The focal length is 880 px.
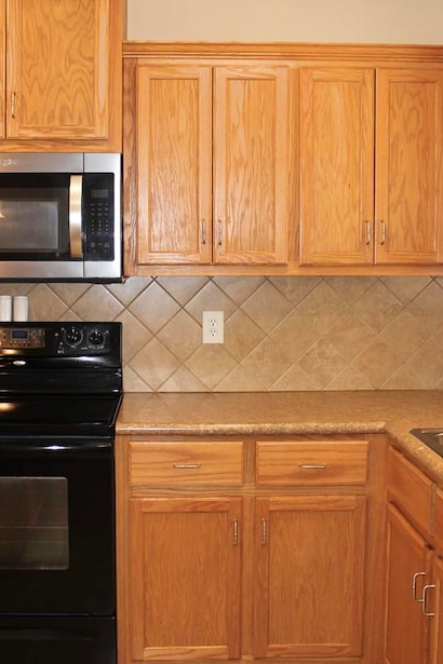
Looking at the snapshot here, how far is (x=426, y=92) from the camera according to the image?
3052mm

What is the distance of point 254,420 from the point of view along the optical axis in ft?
9.29

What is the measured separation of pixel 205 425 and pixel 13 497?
64cm

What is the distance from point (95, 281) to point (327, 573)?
1.24 meters

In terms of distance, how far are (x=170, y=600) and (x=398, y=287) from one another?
1.44 m

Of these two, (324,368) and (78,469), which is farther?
(324,368)

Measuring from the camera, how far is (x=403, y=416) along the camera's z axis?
2.88 meters

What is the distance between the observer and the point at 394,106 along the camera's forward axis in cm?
305

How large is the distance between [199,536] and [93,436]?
473 mm

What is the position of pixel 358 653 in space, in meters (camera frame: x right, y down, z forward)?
(0.45, 1.05, 2.87)

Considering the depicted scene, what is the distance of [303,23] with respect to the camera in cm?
330

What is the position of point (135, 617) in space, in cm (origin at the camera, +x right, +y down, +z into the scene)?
(-28, 92, 281)

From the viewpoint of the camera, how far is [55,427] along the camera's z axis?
2719 millimetres

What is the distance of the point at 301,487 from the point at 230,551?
12.1 inches

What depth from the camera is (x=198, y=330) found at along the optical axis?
3324mm

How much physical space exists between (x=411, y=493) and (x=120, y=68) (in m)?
1.66

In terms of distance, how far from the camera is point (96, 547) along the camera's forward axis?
2740 millimetres

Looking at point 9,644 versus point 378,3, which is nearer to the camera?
point 9,644

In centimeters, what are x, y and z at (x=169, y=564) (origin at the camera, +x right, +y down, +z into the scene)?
(-17, 74, 280)

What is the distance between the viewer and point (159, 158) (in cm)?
301

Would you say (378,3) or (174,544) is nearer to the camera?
(174,544)
